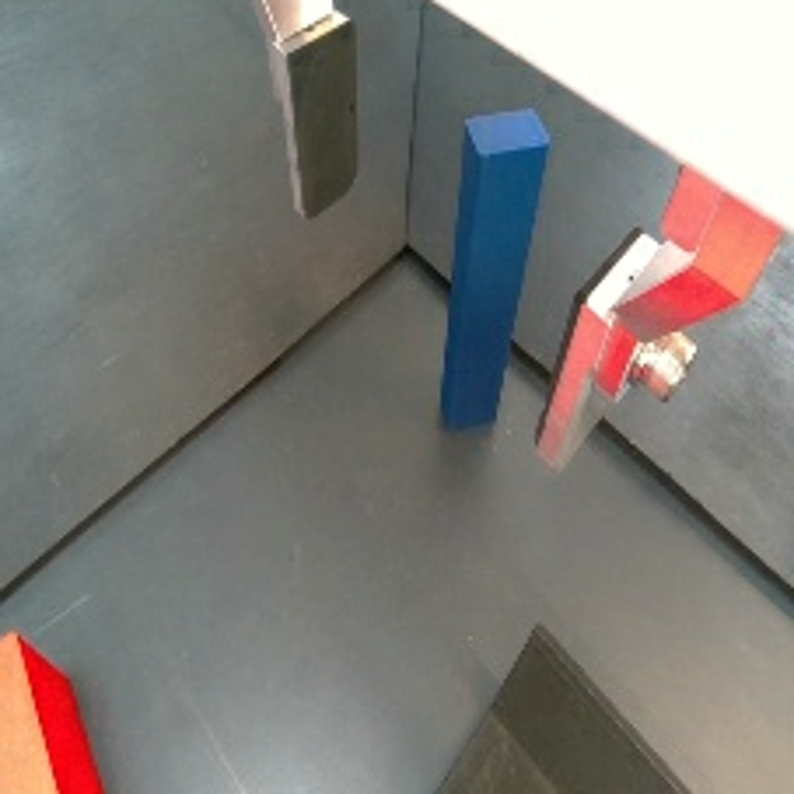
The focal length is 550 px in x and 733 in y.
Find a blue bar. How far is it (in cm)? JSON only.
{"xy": [505, 155], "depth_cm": 22.5}
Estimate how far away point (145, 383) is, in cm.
31.8
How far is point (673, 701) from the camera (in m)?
0.27
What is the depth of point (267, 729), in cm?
26.2
